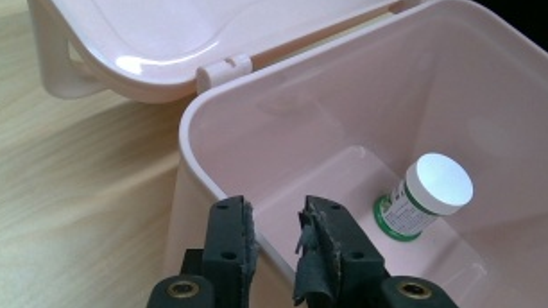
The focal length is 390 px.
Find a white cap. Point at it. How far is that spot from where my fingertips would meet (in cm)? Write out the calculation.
Where the fingertips would meet: at (276, 218), depth ≈ 11.2 cm
White cap: at (437, 179), depth ≈ 24.4 cm
Forward = object depth − fingertip depth = 24.4 − 11.2 = 13.2 cm
Right of the fingertips ≈ 11.4 cm
Down from the fingertips ≈ -2.2 cm
Distance = √(forward² + right² + down²) = √(13.2² + 11.4² + (-2.2)²) = 17.6 cm
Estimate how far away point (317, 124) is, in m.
0.231
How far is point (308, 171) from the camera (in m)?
0.290
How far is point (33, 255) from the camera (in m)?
0.214
